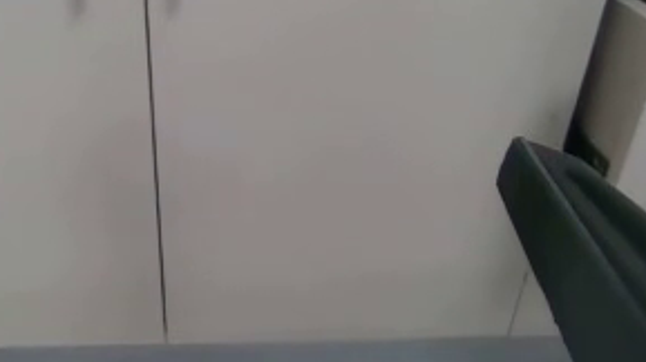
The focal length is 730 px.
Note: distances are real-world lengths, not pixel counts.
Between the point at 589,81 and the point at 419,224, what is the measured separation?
8.03 inches

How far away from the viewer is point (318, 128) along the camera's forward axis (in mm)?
679

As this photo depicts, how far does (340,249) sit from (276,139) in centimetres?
15.3

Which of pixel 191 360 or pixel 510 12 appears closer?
pixel 510 12

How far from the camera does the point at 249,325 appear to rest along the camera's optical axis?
80.8 centimetres

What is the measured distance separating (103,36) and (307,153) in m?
0.218

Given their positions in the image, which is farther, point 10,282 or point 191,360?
point 191,360

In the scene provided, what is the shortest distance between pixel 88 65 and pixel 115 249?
207 millimetres

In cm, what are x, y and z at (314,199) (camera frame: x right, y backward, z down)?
(-1.3, -72.4, 1.9)

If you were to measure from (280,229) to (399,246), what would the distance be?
12.7 cm

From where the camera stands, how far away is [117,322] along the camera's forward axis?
2.546 feet

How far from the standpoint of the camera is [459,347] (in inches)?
37.37

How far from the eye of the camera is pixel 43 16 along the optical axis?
0.573 m

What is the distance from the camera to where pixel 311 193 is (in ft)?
2.361

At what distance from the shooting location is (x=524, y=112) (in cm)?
70.7

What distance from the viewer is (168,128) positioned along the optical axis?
65.1 centimetres

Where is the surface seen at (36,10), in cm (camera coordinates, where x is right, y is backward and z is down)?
(-23.6, -56.8, -14.3)

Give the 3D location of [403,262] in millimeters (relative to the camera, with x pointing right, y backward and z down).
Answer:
(79, -789, 86)

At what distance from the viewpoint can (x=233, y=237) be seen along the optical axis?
28.93 inches

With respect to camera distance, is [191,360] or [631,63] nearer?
[631,63]

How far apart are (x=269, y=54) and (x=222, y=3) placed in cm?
6.2
